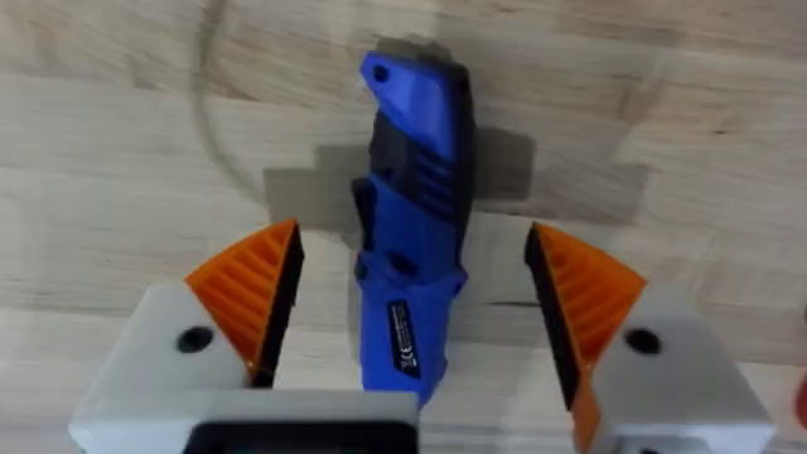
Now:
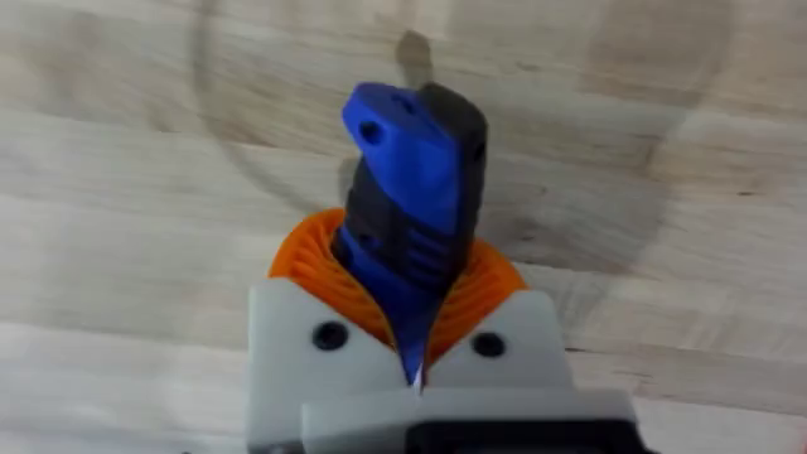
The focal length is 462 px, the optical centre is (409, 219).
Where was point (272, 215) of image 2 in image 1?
[259, 174]
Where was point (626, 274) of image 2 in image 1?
[610, 222]
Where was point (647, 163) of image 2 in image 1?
[624, 104]
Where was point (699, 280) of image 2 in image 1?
[681, 225]
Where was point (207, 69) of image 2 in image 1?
[189, 21]
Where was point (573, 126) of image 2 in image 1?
[551, 69]
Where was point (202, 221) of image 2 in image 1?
[188, 183]
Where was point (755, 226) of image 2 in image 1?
[732, 166]
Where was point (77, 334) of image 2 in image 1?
[61, 314]
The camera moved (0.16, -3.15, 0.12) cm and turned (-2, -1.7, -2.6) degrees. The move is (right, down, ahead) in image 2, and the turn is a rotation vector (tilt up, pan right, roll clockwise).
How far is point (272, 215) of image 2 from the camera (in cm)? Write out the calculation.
Same point in image 1: (259, 174)
Lens distortion: small
Without the rotation = (259, 174) rotated by (2, 1.7, 2.6) degrees = (276, 152)
Disparity in y = 152 - 215 = -63 px
Pixels from centre = 152 - 219 = -67 px
Depth = (focal length * move down - pixels from centre * move ahead) / disparity = (462 * (-3.15) - (-67) * 0.12) / (-63) = (-1455.3 - (-8.04)) / (-63) = -1447.26 / (-63) = 23.0 cm
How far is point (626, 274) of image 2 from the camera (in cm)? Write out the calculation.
Same point in image 1: (610, 222)
Lens distortion: small
Without the rotation = (610, 222) rotated by (2, 1.7, 2.6) degrees = (627, 215)
Disparity in y = 215 - 274 = -59 px
Pixels from centre = 215 - 219 = -4 px
Depth = (focal length * move down - pixels from centre * move ahead) / disparity = (462 * (-3.15) - (-4) * 0.12) / (-59) = (-1455.3 - (-0.48)) / (-59) = -1454.82 / (-59) = 24.7 cm
